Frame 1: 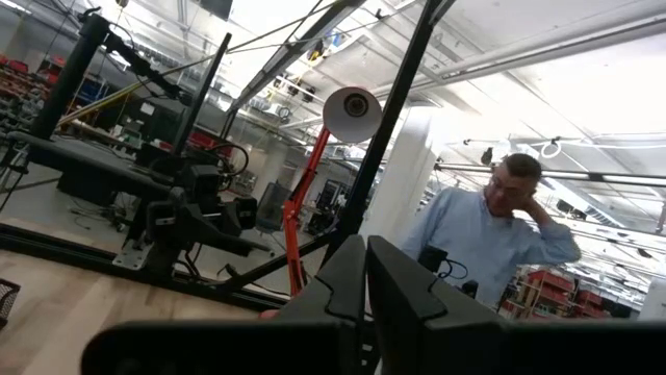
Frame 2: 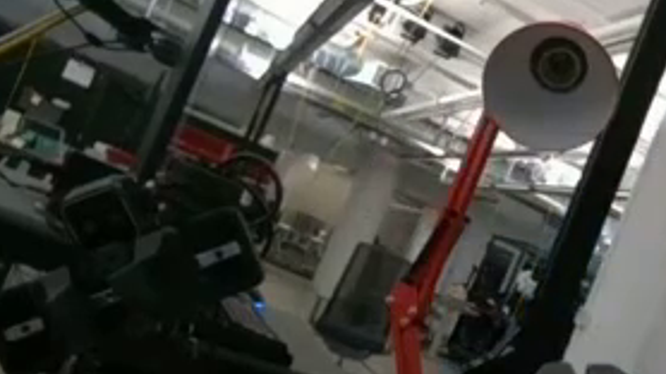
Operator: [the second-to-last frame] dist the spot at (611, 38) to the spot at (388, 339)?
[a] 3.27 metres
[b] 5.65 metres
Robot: a
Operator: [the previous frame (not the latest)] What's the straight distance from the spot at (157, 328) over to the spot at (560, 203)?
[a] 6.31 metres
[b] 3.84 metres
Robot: a
